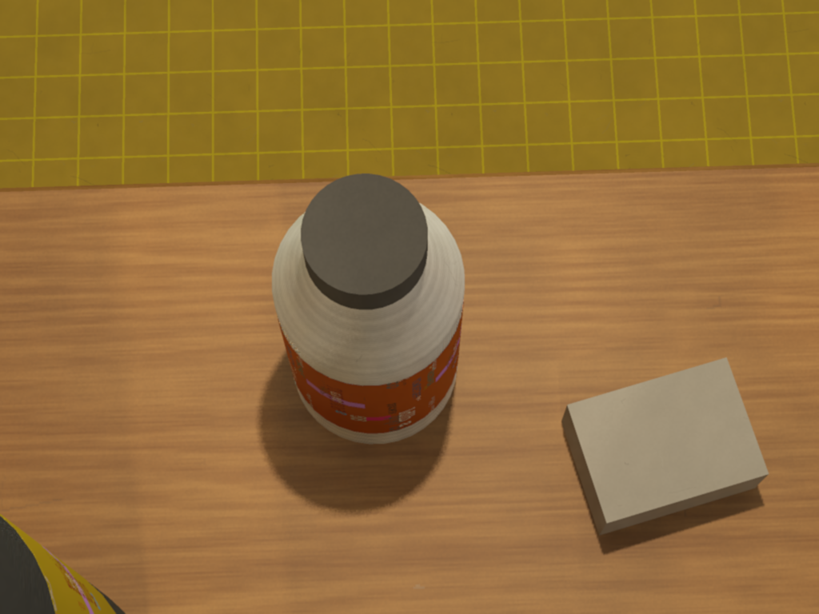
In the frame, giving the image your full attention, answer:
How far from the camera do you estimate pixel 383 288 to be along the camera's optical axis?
0.42 m

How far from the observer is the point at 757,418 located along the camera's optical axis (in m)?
0.54

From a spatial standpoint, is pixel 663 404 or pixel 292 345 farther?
pixel 663 404

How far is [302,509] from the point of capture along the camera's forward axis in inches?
21.08

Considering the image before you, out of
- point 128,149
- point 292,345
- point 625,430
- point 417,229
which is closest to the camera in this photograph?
point 417,229

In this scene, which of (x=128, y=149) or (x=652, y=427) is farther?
(x=128, y=149)

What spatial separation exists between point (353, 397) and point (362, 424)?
32 mm

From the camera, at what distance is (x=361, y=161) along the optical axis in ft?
4.60

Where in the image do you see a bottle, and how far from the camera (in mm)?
[370, 308], 436 mm

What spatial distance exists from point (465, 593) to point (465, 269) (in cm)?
9.8

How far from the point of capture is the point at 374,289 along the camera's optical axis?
0.42 m

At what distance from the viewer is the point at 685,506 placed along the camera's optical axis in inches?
20.83

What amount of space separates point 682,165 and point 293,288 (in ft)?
3.22

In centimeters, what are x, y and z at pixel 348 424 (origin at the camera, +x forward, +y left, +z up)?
(52.0, 1.7, -3.4)

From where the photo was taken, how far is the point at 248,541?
53.3cm

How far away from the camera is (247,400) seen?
54.4 centimetres

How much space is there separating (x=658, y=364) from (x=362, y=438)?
9.2 cm

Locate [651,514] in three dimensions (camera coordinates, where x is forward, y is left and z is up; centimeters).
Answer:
(52.3, -6.9, -6.0)
